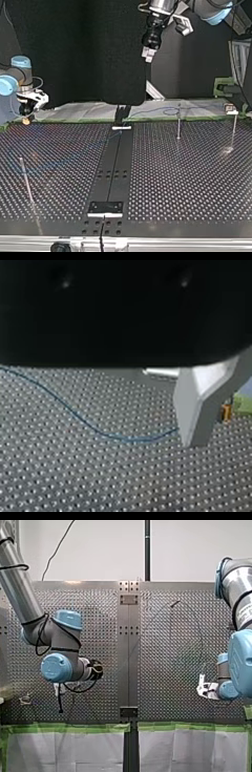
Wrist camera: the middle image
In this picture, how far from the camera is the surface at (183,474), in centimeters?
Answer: 81.6 centimeters
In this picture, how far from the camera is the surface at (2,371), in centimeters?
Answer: 92.0 centimeters
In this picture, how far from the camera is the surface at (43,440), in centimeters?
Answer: 78.3 centimeters
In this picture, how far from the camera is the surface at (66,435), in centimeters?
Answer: 81.2 centimeters
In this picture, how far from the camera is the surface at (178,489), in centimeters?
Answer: 77.8 centimeters
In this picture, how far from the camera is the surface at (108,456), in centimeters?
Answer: 79.7 centimeters
